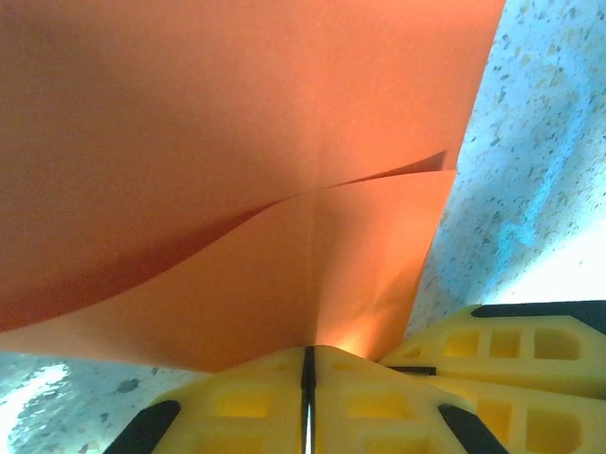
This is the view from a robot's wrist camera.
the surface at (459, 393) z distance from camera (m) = 0.09
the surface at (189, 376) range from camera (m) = 0.07
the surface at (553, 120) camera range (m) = 0.10
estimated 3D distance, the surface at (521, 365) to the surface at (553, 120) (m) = 0.07
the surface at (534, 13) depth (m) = 0.08
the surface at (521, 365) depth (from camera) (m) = 0.09
